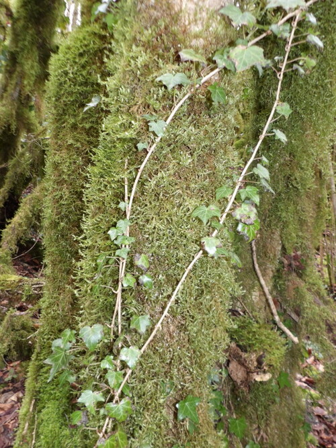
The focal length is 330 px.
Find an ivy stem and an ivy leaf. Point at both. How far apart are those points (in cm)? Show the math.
Ivy stem: pixel (232, 198), depth ≈ 50.8 cm
Ivy leaf: pixel (246, 56), depth ≈ 44.8 cm
Difference across the image ≈ 18.8 cm
Depth difference = 50.8 - 44.8 = 6.0 cm
Total distance = sqrt(difference across the image^2 + depth difference^2) = sqrt(18.8^2 + 6.0^2) = 19.7 cm
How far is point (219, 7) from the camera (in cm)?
45.8
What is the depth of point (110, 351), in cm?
44.6
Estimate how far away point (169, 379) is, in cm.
45.8
